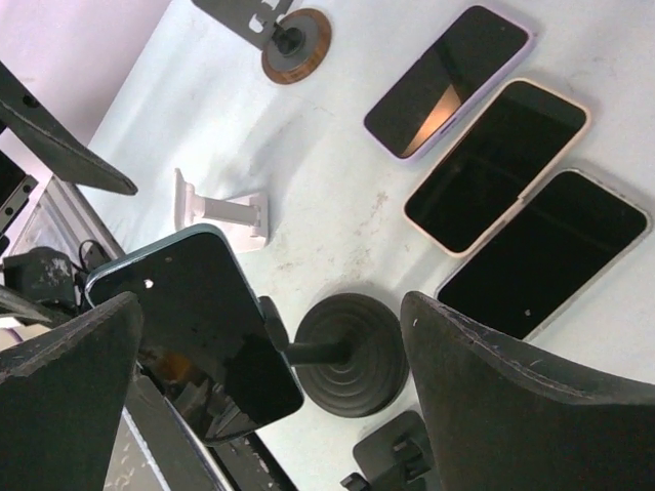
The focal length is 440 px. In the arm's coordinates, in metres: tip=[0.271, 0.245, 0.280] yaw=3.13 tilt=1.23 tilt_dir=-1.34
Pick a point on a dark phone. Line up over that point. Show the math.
Dark phone: at (576, 226)
Going straight down, the gripper lands at: (457, 338)
Offset right in the picture ~ 0.096 m
Offset up in the picture ~ 0.076 m
Picture right, in the arm's axes = (cos(yaw), sin(yaw)) = (cos(3.13), sin(3.13)) = (-1.000, 0.012)
Picture up, in the arm's axes = (-sin(yaw), cos(yaw)) = (-0.012, -1.000)
Move = offset right * picture right + offset up * picture up = 0.096 * (-1.000, 0.012) + 0.076 * (-0.012, -1.000) = (-0.097, -0.075) m
Goal = tip + move = (0.271, 0.245) + (-0.097, -0.075) = (0.174, 0.170) m
Length of the move = sqrt((-0.097)**2 + (-0.075)**2) = 0.123 m
Lined up before the move (within 0.02 m)? 0.123 >= 0.02, so no
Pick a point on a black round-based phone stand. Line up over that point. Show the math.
Black round-based phone stand: at (344, 354)
Going straight down, the gripper lands at: (457, 338)
Offset right in the picture ~ -0.094 m
Offset up in the picture ~ -0.010 m
Picture right, in the arm's axes = (cos(yaw), sin(yaw)) = (cos(3.13), sin(3.13)) = (-1.000, 0.012)
Picture up, in the arm's axes = (-sin(yaw), cos(yaw)) = (-0.012, -1.000)
Move = offset right * picture right + offset up * picture up = -0.094 * (-1.000, 0.012) + (-0.010) * (-0.012, -1.000) = (0.094, 0.009) m
Goal = tip + move = (0.271, 0.245) + (0.094, 0.009) = (0.365, 0.254) m
Length of the move = sqrt(0.094**2 + 0.009**2) = 0.094 m
Lined up before the move (within 0.02 m)? 0.094 >= 0.02, so no
